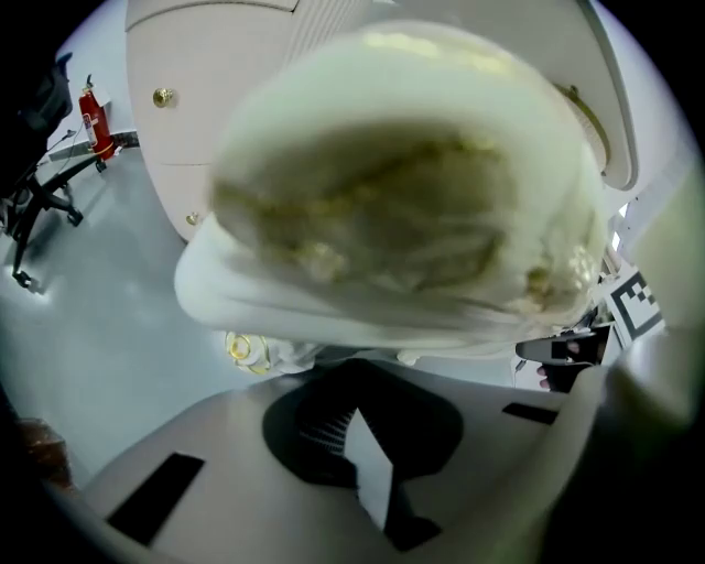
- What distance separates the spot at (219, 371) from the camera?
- roughly 244mm
